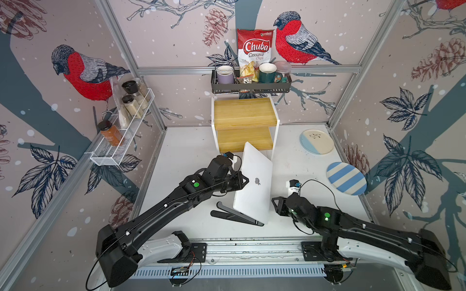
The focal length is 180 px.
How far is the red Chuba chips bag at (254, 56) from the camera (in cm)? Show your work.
Actual size: about 16.9 cm
Edges: (237, 56), (271, 56)
Apparent size = 271 - 237 = 34 px
Distance = focal length * actual size / apparent size = 180 * 16.9 / 34 = 89.5 cm
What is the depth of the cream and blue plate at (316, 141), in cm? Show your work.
Actual size: about 21.4 cm
Edges: (300, 141), (333, 141)
Apparent size = 333 - 300 = 33 px
Distance = focal length * actual size / apparent size = 180 * 21.4 / 33 = 116.7 cm
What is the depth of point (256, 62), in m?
0.854
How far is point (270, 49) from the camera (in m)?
0.849
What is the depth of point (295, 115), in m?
1.251
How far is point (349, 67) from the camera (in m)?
0.933
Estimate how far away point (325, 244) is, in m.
0.655
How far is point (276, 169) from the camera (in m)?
1.009
